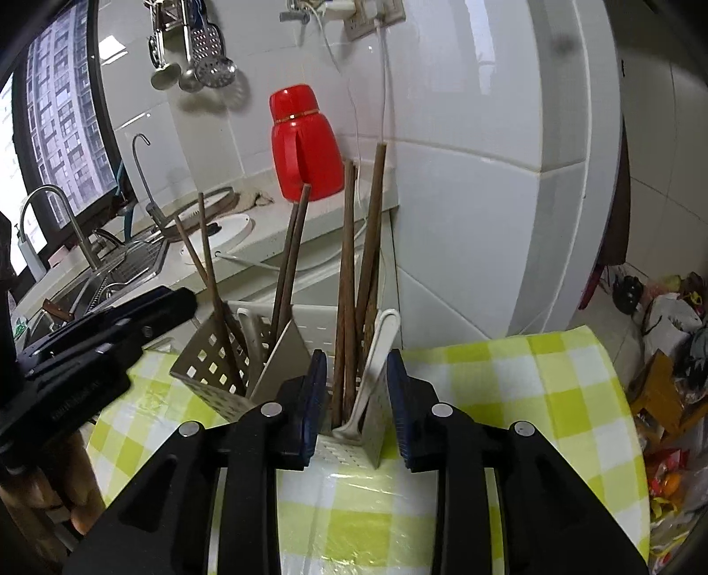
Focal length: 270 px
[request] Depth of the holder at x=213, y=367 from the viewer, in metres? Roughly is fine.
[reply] Around 0.21 metres
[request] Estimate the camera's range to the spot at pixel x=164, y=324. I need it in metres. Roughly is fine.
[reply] Around 0.12 metres
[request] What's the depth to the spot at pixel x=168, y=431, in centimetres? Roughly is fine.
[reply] Around 27 centimetres
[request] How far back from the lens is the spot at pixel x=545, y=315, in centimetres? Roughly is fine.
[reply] Around 49 centimetres
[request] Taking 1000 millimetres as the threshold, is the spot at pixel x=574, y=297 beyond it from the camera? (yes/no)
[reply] No
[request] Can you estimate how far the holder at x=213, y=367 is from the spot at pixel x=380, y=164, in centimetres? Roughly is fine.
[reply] Around 21 centimetres
